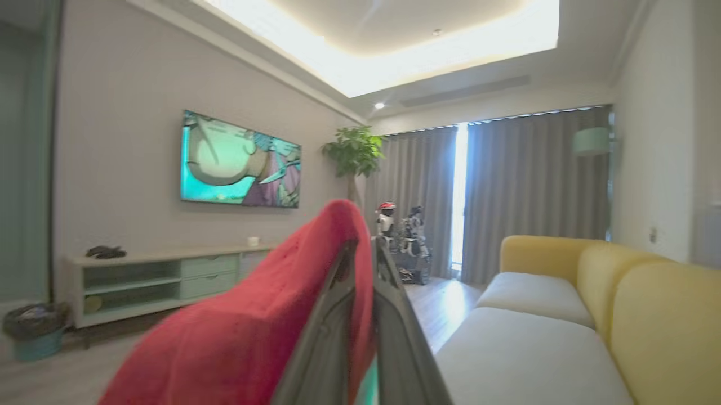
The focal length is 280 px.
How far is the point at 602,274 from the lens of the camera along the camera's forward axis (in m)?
1.41

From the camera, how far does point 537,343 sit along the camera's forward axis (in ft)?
3.28

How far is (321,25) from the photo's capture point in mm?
2406

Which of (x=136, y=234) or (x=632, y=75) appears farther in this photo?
(x=632, y=75)

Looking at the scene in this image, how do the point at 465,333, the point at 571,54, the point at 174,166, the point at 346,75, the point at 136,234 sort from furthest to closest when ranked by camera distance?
the point at 346,75 > the point at 571,54 > the point at 174,166 > the point at 136,234 > the point at 465,333

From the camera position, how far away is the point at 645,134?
6.054 feet

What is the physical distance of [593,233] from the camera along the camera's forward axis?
2.90m

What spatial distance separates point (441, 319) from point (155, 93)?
2.80m

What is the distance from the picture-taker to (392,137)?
4.25 metres

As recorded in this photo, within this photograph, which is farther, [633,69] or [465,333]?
[633,69]

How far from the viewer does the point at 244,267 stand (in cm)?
229.4

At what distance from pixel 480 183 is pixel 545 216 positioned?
0.83 m

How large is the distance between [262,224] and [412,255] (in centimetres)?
183.1

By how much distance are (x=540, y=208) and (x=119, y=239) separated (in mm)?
3985

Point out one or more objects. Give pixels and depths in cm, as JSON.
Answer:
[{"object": "yellow sofa", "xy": [631, 293], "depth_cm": 98.8}]

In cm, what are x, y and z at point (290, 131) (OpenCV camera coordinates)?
(-79.2, -105.4, 312.0)

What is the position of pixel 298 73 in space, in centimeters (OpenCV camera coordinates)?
(-69.5, -168.1, 306.7)

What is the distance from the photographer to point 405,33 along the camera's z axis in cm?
247.2
